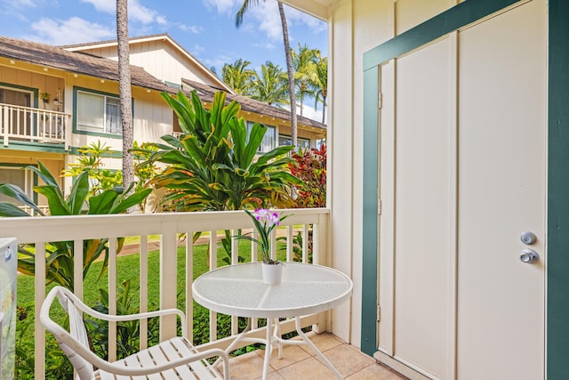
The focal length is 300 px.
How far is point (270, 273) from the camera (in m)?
1.68
